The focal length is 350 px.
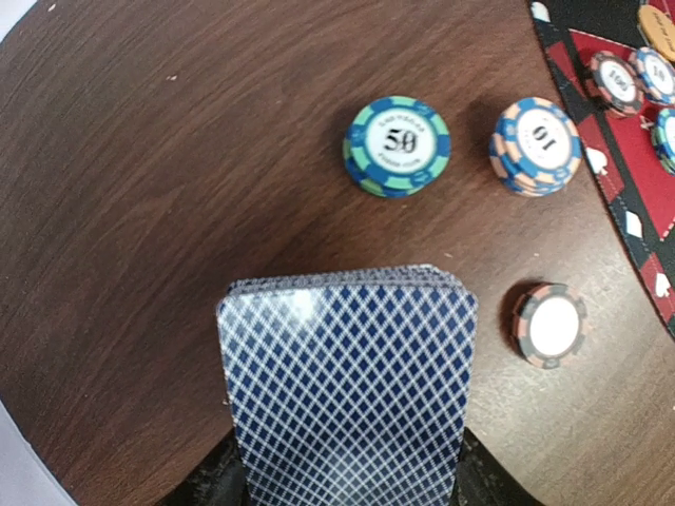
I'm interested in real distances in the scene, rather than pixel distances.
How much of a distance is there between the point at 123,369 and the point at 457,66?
22.5cm

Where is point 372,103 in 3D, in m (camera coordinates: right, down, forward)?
(0.010, -0.065, 0.134)

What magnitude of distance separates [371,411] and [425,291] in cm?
3.0

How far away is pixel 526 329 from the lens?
0.462 feet

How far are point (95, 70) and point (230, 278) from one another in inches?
6.07

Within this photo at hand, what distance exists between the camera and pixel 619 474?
15.0 cm

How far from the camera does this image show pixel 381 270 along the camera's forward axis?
8.8 cm

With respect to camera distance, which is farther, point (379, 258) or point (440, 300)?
point (379, 258)

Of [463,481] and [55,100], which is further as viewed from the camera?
[55,100]

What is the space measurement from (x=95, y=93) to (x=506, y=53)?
0.747 ft

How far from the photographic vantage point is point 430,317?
2.92 inches

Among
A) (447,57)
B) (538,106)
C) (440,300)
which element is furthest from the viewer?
(447,57)

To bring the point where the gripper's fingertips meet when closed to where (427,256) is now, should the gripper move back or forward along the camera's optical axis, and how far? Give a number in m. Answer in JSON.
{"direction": "forward", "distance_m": 0.058}

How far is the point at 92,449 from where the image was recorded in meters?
0.148

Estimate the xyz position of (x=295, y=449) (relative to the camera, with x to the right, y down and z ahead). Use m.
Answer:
(-0.012, 0.044, 0.076)

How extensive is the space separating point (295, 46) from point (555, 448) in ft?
0.811

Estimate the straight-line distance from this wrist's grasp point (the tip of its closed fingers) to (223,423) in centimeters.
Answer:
8.5

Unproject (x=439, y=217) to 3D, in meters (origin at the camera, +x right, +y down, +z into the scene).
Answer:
(0.040, -0.020, 0.151)

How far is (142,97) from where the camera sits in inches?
5.93

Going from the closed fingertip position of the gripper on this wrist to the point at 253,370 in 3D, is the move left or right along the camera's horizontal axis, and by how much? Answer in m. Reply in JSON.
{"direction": "left", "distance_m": 0.022}

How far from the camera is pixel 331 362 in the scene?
0.074m

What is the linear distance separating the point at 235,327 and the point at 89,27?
0.231m

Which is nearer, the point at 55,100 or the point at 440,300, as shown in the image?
the point at 440,300

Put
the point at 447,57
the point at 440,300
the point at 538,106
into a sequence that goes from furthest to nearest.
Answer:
the point at 447,57 → the point at 538,106 → the point at 440,300

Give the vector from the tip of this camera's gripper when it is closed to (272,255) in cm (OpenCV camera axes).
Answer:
(-3.3, -5.6, 5.7)

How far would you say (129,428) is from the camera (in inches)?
5.85

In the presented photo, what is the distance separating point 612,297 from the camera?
5.97 inches
